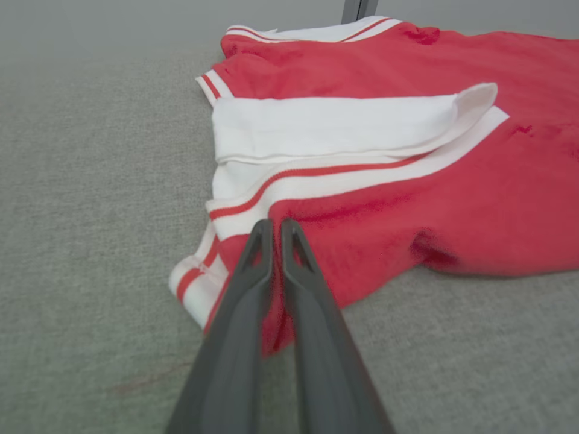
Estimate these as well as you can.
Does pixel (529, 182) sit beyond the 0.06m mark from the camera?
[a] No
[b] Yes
b

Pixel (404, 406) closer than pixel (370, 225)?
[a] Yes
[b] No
a

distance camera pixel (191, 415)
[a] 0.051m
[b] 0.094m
a

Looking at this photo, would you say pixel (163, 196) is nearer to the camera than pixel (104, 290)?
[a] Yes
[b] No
b

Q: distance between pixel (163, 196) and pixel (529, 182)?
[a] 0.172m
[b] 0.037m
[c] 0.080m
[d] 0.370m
a

